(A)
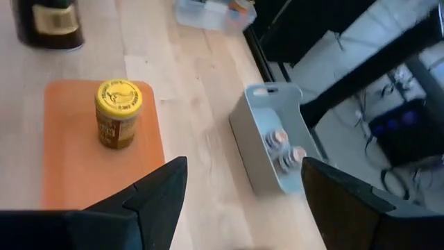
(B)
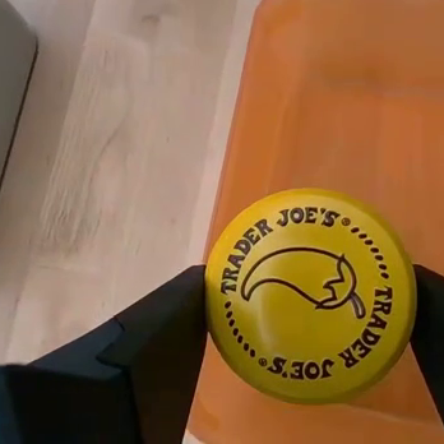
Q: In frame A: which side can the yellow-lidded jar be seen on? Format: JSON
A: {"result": "left"}
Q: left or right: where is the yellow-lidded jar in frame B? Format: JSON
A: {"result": "right"}
